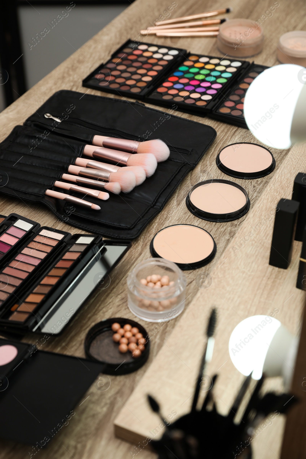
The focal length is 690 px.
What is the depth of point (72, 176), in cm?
72.7
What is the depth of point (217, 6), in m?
1.021
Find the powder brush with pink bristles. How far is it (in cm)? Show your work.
Position in the image: (134, 146)
Endpoints: (93, 140), (169, 152)
Span in pixels = sqrt((169 - 93)^2 + (152 - 140)^2) = 77 px
True span: about 8.3 cm
Depth = focal length * true span / span in pixels = 690 * 8.3 / 77 = 74.4 cm
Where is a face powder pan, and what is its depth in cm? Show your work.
Position in the image: (184, 246)
Endpoints: (151, 241), (216, 250)
Span in pixels = sqrt((216 - 151)^2 + (250 - 241)^2) = 66 px
True span: about 6.4 cm
Depth = focal length * true span / span in pixels = 690 * 6.4 / 66 = 66.9 cm
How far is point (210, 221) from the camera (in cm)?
69.9
